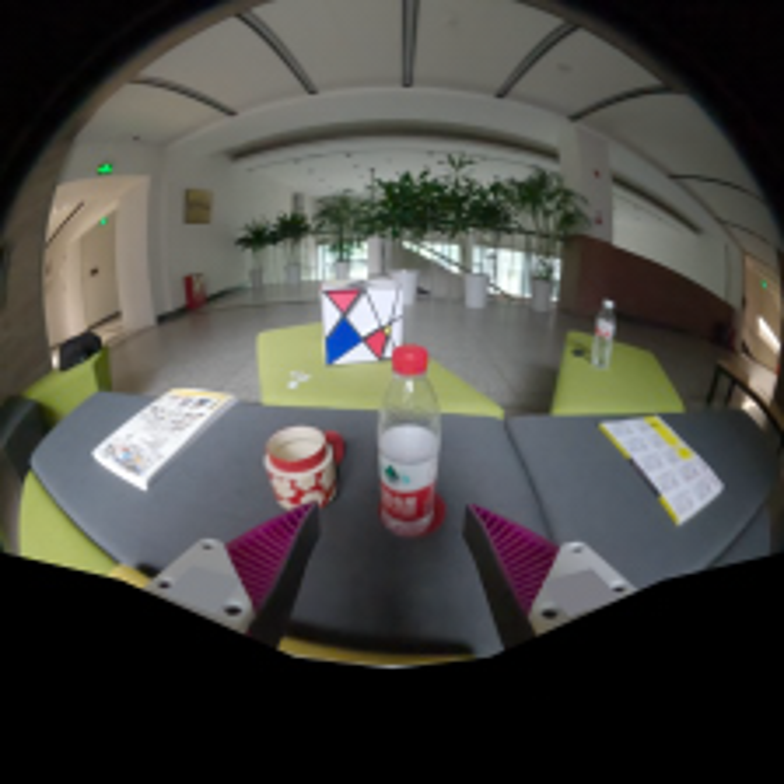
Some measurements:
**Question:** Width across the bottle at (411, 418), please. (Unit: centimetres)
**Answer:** approximately 5.8cm

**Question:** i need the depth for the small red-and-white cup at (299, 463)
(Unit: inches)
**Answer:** approximately 13.7in

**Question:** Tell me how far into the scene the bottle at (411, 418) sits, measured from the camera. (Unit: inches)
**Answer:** approximately 10.9in

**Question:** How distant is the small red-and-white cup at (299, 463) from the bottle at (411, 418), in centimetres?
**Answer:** approximately 16.0cm

